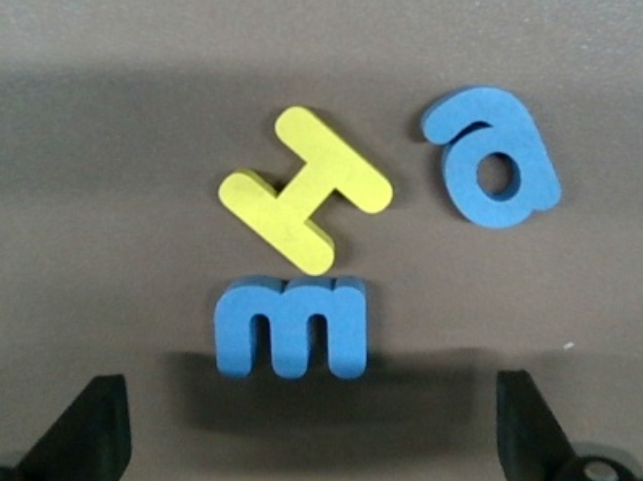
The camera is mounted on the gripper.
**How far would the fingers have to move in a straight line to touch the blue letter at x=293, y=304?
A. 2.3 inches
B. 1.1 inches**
B

